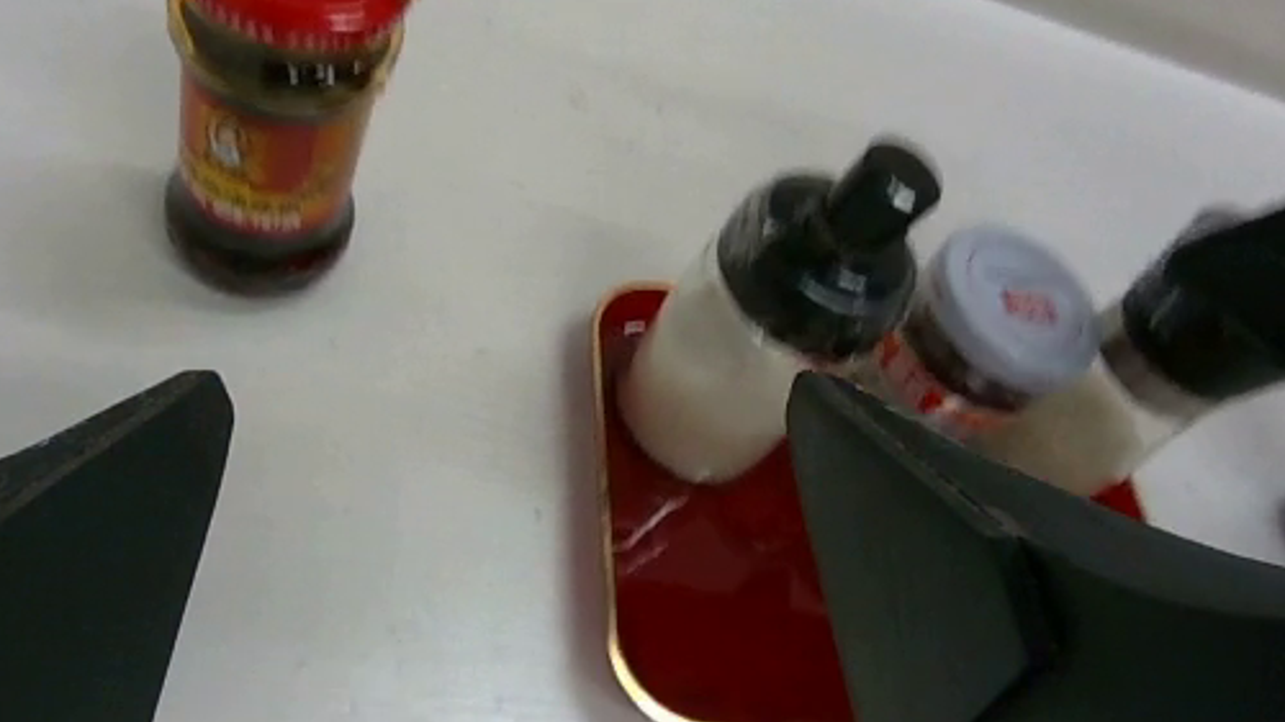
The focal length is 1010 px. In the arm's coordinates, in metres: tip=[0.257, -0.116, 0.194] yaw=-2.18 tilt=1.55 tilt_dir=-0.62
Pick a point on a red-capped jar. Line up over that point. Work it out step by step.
Red-capped jar: pixel (278, 78)
Where the gripper would land: (307, 716)
Offset right in the picture: about -0.044 m
Offset up in the picture: about 0.130 m
Picture right, in the arm's axes = (cos(yaw), sin(yaw)) = (cos(-2.18), sin(-2.18)) = (-0.572, -0.820)
Picture up, in the arm's axes = (-sin(yaw), cos(yaw)) = (0.820, -0.572)
Move = offset right * picture right + offset up * picture up = -0.044 * (-0.572, -0.820) + 0.130 * (0.820, -0.572) = (0.132, -0.038) m
Goal = tip + move = (0.257, -0.116) + (0.132, -0.038) = (0.389, -0.154) m
Length of the move = sqrt(0.132^2 + (-0.038)^2) = 0.137 m
Lined up already (within 0.02 m)? 0.137 >= 0.02, so no
